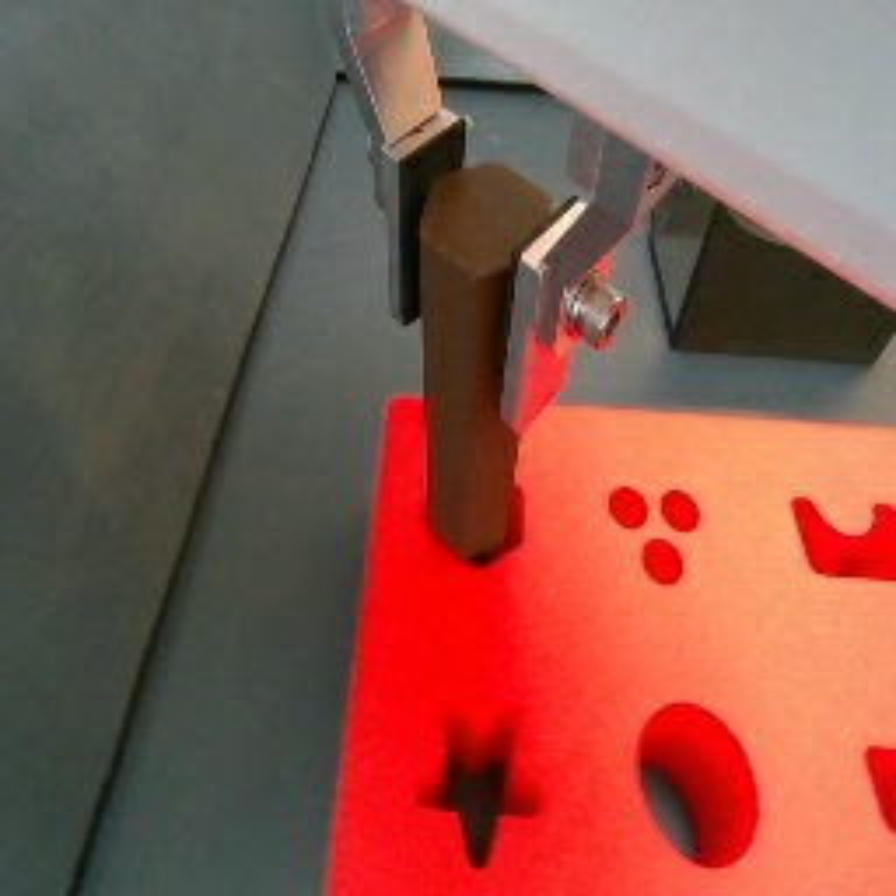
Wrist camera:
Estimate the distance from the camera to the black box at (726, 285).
0.293 meters.
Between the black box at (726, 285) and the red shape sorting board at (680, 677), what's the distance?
0.183 meters.
